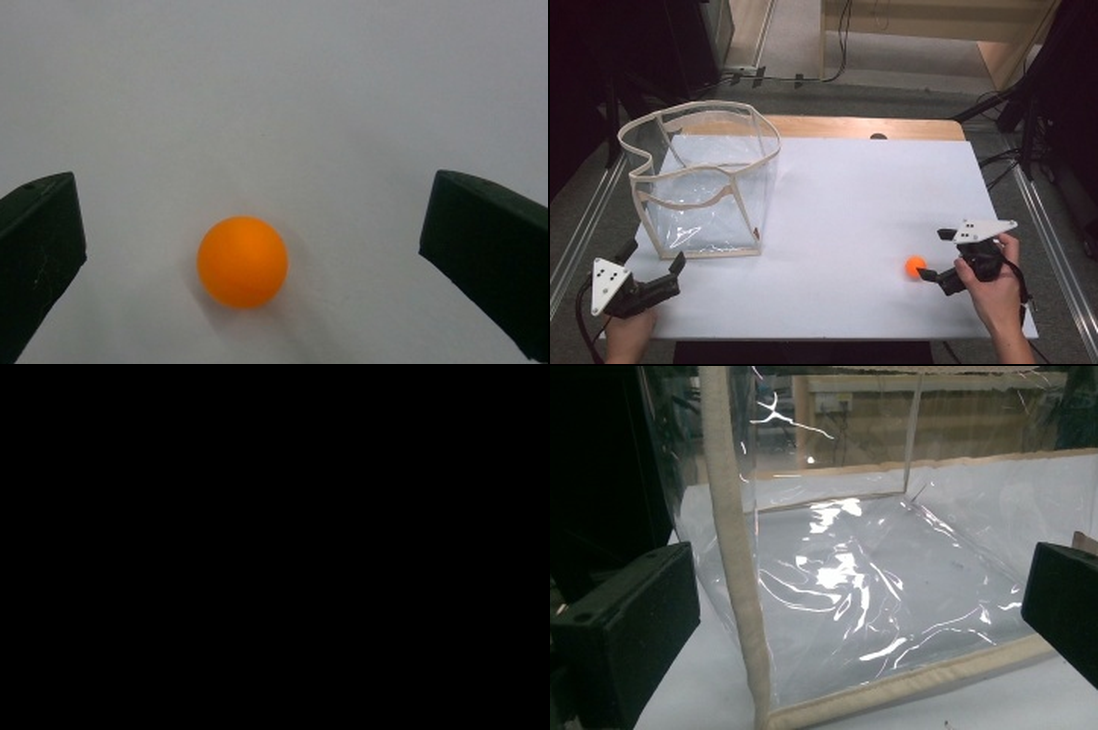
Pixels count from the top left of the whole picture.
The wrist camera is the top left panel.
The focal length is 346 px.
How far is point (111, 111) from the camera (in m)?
0.221
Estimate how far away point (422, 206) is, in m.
0.183
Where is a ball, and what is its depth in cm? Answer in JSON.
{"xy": [241, 262], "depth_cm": 14.1}
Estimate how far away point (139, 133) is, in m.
0.212
